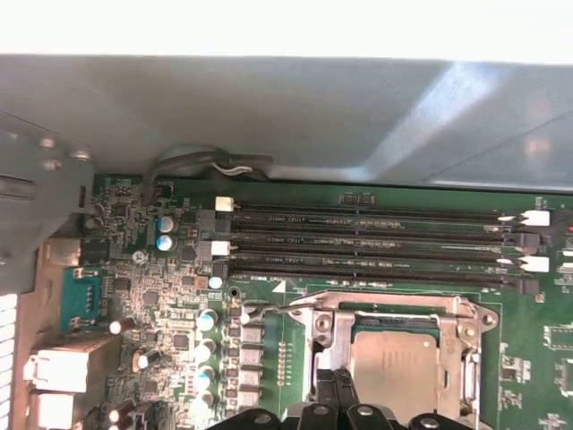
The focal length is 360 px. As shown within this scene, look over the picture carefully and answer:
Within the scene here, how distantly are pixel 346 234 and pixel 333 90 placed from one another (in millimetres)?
105

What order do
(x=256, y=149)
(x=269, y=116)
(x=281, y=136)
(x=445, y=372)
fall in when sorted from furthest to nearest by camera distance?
1. (x=445, y=372)
2. (x=256, y=149)
3. (x=281, y=136)
4. (x=269, y=116)

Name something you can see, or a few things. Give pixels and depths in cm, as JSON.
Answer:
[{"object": "green motherboard", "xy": [180, 270], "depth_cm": 18.2}, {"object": "cpu cover", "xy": [394, 309], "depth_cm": 17.5}]

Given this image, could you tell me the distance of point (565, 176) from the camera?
0.14 metres

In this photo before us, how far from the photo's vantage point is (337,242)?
0.580 ft

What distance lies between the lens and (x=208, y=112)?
0.10 metres

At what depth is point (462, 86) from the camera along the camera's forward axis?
0.07 m

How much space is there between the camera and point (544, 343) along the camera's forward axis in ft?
0.57

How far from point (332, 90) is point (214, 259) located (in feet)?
0.38

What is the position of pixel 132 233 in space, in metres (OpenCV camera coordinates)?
(-0.079, 0.008, 0.183)

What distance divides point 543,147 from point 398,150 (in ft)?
0.13

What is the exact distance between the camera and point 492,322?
0.567ft

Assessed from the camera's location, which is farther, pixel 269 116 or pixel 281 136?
pixel 281 136

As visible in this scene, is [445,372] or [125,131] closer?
[125,131]

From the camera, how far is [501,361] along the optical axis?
173mm

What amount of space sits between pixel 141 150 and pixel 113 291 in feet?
0.27

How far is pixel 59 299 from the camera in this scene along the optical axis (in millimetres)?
170

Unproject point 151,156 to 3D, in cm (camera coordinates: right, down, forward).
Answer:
(-5.7, -2.6, 15.1)
